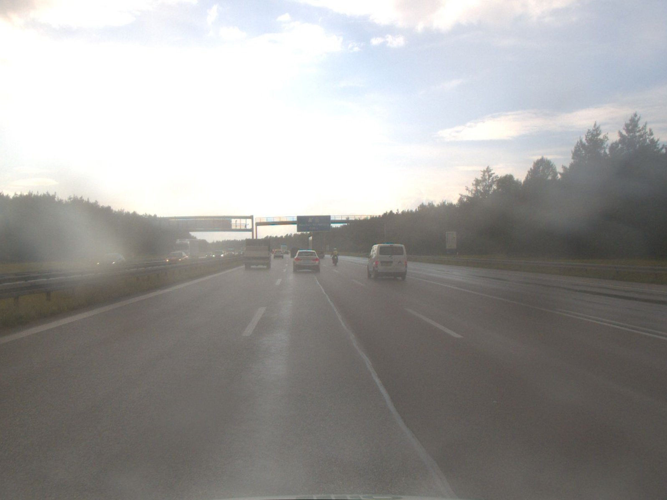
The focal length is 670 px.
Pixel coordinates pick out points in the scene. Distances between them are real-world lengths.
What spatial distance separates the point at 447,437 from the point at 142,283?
22117 mm

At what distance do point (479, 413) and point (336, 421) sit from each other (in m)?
1.40

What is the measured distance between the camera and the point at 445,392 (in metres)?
7.54

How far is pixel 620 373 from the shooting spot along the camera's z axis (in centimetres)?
884

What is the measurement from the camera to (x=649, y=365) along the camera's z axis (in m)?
9.26

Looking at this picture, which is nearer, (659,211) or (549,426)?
(549,426)

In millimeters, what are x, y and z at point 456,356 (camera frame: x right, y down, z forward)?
(1803, 1492, 9985)

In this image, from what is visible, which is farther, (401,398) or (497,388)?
(497,388)

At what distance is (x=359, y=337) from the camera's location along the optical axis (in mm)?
11752

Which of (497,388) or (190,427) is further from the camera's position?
(497,388)

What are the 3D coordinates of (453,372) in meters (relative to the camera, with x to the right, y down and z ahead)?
(1.53, 1.49, 8.62)

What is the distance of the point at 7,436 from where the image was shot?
5583mm

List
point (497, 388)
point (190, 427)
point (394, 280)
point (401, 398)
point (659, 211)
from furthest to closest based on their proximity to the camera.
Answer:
1. point (659, 211)
2. point (394, 280)
3. point (497, 388)
4. point (401, 398)
5. point (190, 427)

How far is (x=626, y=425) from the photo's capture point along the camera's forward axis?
20.0 ft

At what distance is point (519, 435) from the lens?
584 cm

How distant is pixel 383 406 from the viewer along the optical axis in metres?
6.73

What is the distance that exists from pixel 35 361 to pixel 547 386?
6.75 metres

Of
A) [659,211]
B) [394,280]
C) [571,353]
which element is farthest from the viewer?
[659,211]

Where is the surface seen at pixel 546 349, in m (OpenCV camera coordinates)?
(3.37, 1.51, 10.80)

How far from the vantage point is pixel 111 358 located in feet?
31.1

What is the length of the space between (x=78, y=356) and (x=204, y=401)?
368 cm

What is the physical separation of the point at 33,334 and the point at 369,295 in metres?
23.0

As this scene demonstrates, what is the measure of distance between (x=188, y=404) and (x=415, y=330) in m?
7.12
